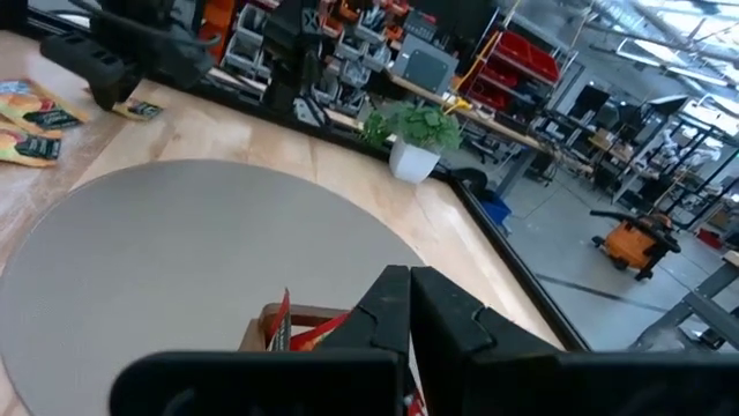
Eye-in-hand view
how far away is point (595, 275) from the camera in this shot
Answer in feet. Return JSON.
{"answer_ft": 10}
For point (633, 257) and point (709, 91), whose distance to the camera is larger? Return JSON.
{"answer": "point (709, 91)"}
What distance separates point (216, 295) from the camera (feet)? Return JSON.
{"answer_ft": 1}
